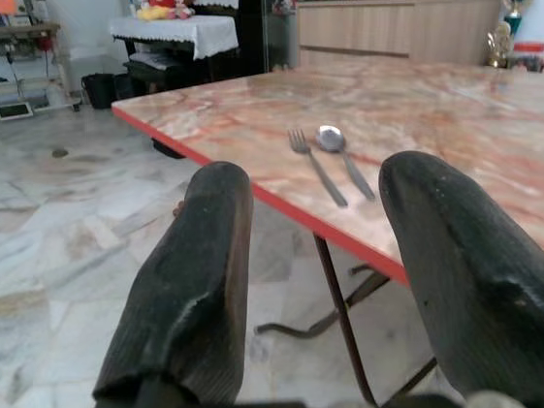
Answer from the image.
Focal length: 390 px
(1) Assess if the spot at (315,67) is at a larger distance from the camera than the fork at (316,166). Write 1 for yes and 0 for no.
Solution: 1
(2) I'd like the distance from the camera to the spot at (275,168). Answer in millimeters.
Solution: 481
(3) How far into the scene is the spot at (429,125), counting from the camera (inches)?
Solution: 23.8
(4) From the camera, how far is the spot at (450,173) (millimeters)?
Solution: 82
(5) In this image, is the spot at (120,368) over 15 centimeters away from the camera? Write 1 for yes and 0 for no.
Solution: 0
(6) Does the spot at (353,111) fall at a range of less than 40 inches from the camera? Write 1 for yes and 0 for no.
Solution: 1
